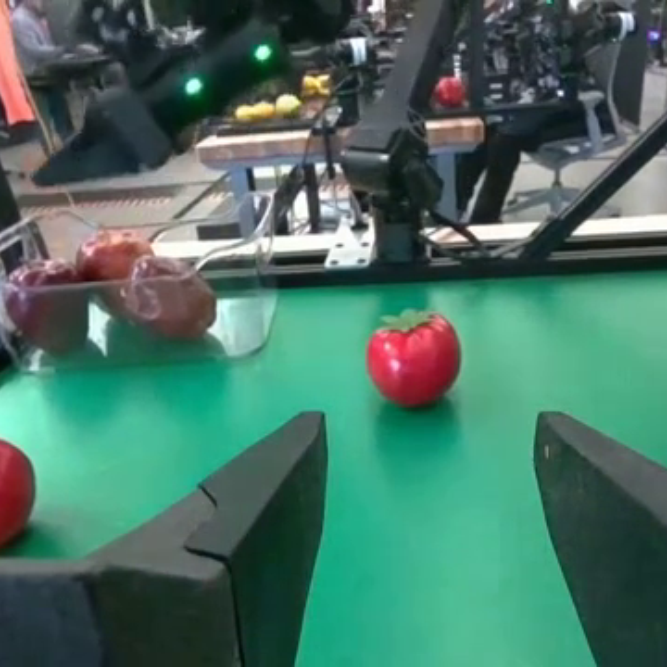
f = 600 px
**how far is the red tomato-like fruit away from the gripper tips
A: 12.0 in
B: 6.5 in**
A: 12.0 in

